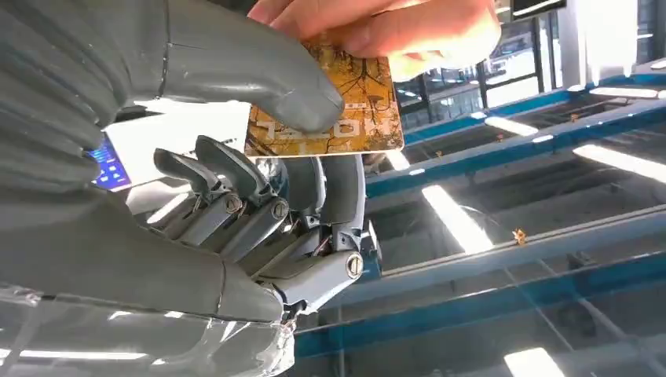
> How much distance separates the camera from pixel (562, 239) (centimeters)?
Around 240.4 centimeters.
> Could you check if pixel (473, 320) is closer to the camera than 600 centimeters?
Yes.
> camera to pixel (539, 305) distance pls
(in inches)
About 89.6 inches from the camera.
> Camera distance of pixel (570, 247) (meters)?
The camera is 2.420 meters from pixel (570, 247).
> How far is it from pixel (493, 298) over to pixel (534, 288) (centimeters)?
26.9 centimeters
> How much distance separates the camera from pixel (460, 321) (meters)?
It's about 2.338 meters away.
